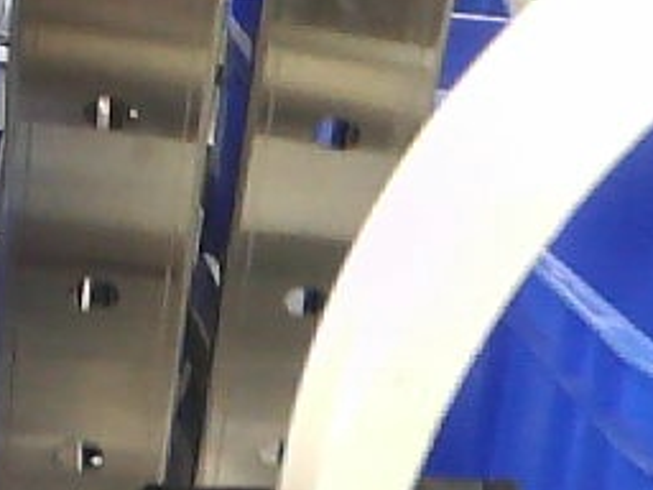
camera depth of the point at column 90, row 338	32 cm
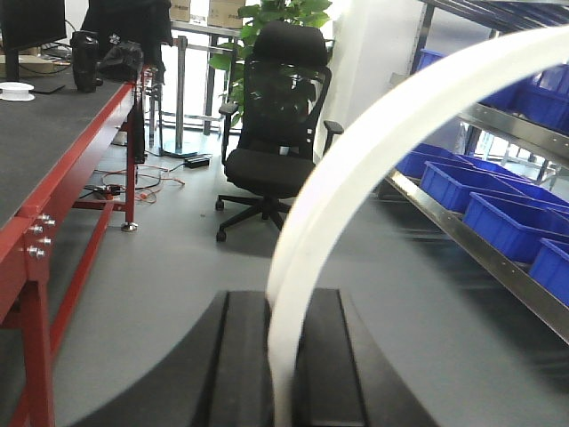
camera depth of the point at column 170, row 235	220 cm
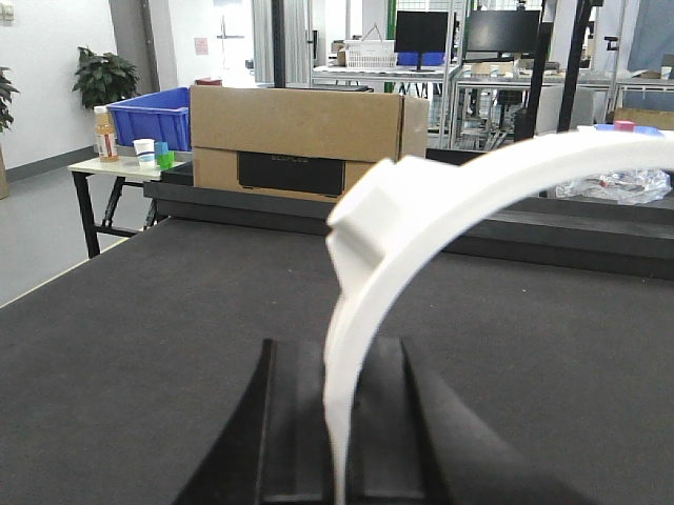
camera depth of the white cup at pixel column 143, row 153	170 cm
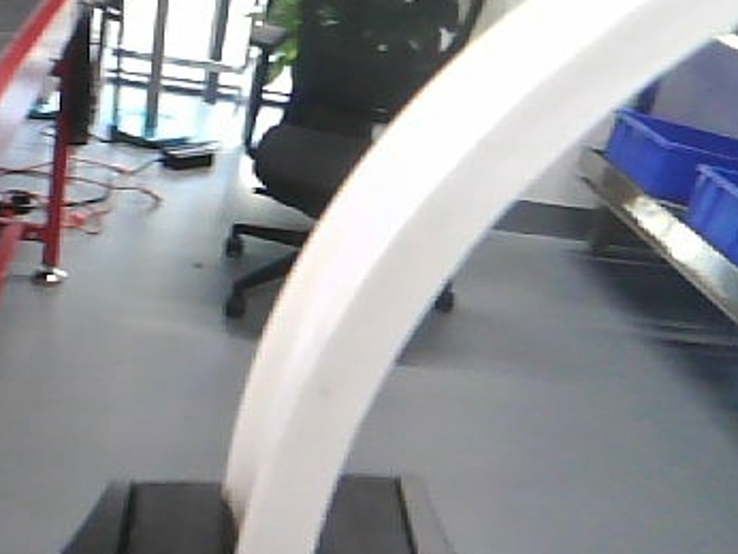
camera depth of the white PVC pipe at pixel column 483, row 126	8 cm
